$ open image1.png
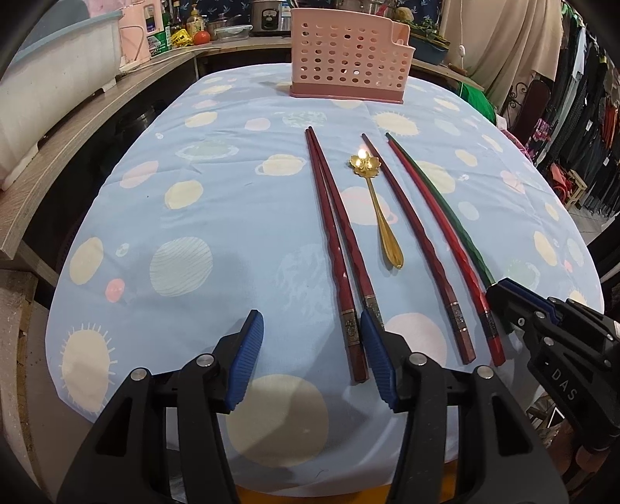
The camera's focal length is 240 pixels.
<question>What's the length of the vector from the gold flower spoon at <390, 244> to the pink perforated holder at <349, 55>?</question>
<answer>284 millimetres</answer>
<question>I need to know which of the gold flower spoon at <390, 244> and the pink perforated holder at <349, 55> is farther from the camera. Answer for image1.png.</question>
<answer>The pink perforated holder</answer>
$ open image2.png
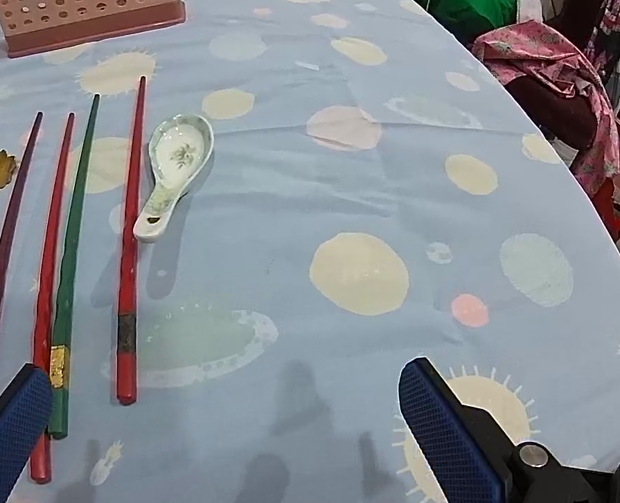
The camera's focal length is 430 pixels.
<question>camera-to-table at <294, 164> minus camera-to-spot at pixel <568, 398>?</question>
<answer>70 millimetres</answer>
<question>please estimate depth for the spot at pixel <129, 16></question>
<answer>328 millimetres</answer>
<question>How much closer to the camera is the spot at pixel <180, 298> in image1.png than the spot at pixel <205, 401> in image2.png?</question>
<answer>30 millimetres</answer>
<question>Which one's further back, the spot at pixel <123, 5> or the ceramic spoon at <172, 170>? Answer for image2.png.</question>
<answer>The spot at pixel <123, 5></answer>
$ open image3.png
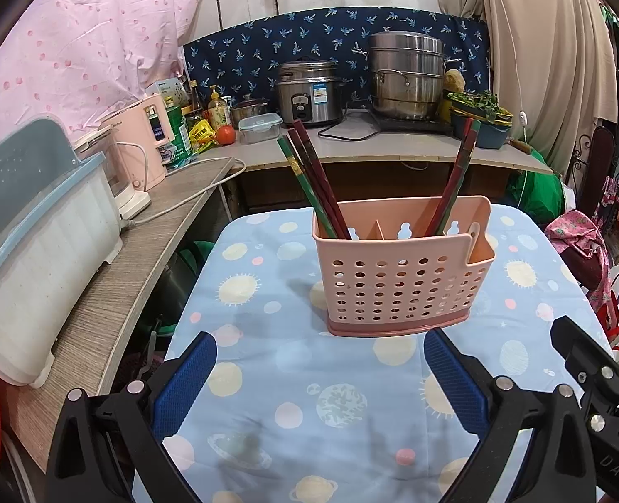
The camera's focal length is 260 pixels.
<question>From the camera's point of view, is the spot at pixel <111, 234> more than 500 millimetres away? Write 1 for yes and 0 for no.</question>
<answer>0</answer>
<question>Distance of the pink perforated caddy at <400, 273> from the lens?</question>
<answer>220 millimetres</answer>
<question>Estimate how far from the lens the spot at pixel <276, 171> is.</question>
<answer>784 millimetres</answer>
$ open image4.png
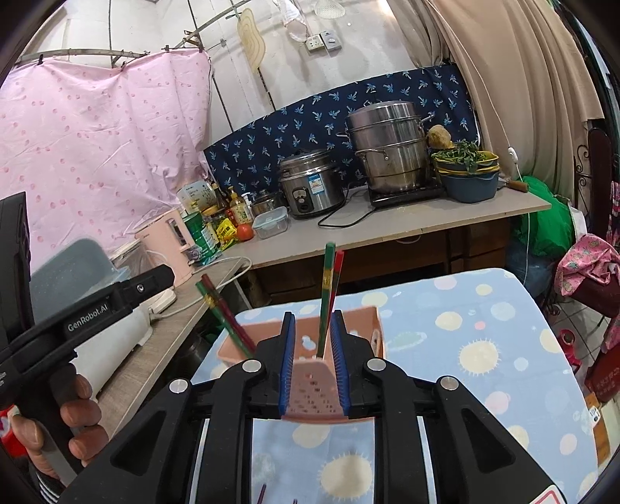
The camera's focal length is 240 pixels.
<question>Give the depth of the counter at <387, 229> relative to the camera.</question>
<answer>668 millimetres</answer>
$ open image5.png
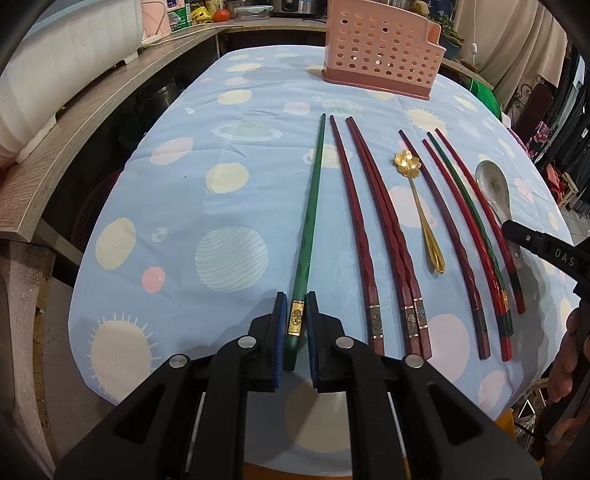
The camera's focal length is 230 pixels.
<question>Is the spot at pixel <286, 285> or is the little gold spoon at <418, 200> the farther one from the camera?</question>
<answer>The little gold spoon at <418, 200></answer>
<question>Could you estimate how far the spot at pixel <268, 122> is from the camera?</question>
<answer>213 millimetres</answer>
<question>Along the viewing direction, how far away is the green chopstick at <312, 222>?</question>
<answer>154 millimetres</answer>
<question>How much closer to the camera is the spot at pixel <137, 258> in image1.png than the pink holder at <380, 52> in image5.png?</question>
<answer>82 millimetres</answer>
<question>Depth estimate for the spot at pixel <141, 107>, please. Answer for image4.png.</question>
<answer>746 millimetres</answer>
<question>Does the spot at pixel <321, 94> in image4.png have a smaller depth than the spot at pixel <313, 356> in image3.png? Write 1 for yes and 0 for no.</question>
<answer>0</answer>
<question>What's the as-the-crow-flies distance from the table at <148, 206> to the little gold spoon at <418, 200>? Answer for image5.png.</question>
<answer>225 millimetres</answer>
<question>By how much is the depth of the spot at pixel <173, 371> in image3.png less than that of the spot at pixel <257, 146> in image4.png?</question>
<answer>1070 millimetres</answer>
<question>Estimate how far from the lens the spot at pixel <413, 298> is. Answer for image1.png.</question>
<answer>136 millimetres</answer>
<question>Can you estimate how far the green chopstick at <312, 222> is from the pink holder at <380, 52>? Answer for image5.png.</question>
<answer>284 millimetres</answer>
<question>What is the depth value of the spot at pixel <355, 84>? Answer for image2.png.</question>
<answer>301 millimetres</answer>
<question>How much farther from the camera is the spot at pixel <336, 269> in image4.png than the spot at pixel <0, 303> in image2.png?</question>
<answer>66 millimetres</answer>
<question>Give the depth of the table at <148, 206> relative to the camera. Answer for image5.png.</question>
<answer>158 millimetres</answer>
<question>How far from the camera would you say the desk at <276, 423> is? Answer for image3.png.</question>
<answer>221 millimetres</answer>
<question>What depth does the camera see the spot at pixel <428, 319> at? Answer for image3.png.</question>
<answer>267 millimetres</answer>
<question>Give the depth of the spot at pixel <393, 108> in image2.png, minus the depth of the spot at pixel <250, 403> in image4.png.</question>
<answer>224 millimetres</answer>
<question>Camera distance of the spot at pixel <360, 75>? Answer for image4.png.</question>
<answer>954 millimetres</answer>
